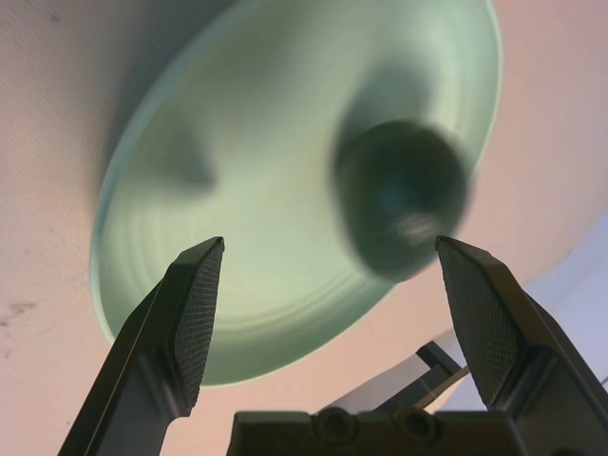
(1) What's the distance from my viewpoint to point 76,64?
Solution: 88 mm
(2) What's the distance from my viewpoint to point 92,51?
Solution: 88 mm
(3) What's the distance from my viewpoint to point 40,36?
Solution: 81 mm
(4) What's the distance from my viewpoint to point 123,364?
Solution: 78 mm
